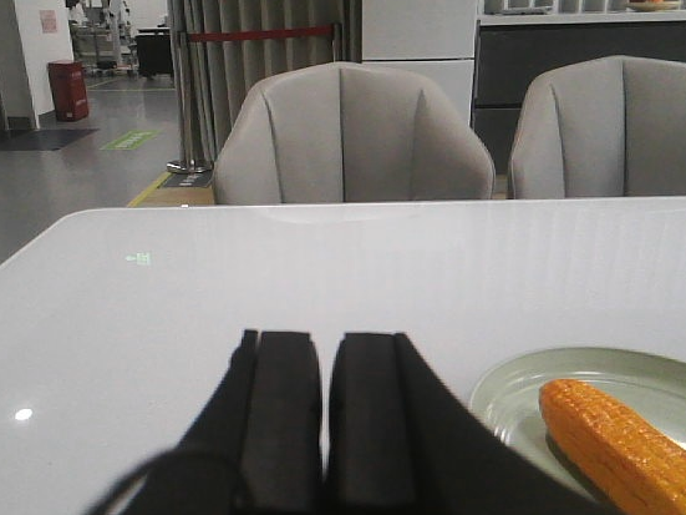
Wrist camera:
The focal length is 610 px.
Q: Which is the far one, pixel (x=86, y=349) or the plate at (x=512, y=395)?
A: pixel (x=86, y=349)
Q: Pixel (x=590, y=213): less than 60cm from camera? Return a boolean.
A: false
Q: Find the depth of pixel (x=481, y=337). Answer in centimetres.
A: around 52.7cm
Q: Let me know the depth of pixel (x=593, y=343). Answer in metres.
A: around 0.517m
